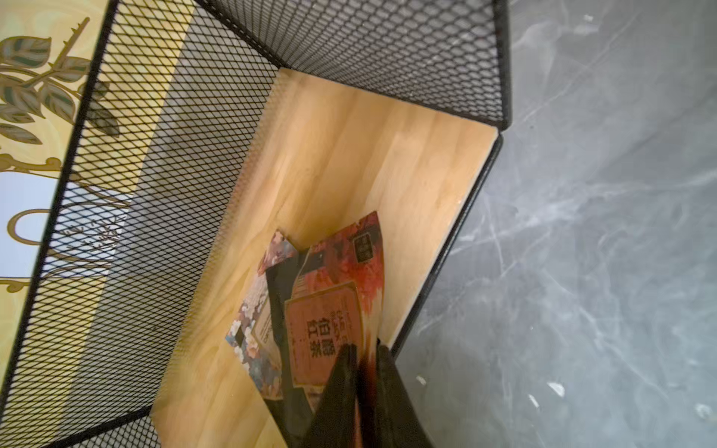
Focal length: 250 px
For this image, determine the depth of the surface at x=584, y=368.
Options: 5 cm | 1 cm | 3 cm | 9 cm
9 cm
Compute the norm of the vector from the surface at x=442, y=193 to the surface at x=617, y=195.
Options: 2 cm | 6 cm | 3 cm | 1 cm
6 cm
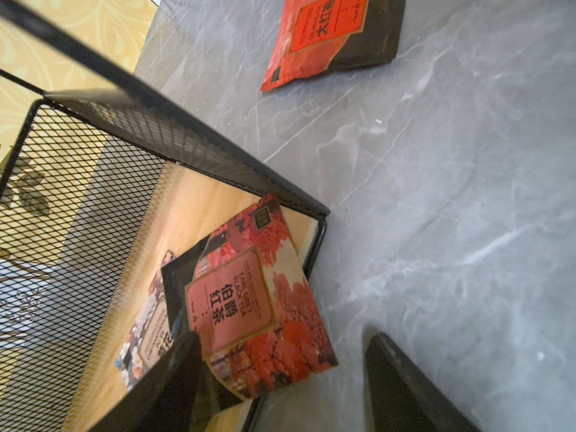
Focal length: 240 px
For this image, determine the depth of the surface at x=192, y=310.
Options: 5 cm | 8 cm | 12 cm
12 cm
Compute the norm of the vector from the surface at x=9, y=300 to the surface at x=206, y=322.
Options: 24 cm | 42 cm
42 cm
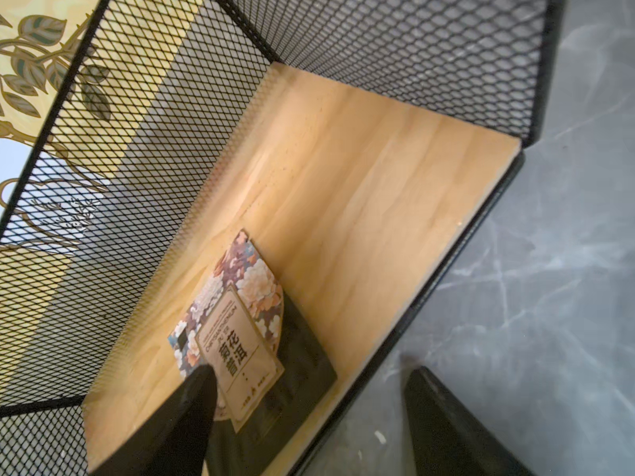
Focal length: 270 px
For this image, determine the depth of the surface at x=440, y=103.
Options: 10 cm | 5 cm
10 cm
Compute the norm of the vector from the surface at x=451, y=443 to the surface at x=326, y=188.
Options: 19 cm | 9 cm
9 cm
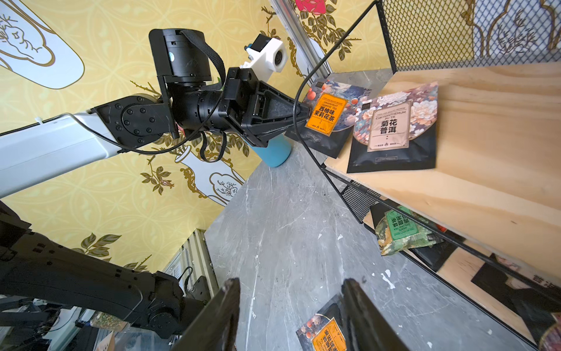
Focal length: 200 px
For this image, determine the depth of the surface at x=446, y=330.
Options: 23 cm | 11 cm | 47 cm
23 cm
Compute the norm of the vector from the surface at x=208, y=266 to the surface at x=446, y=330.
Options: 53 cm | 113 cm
53 cm
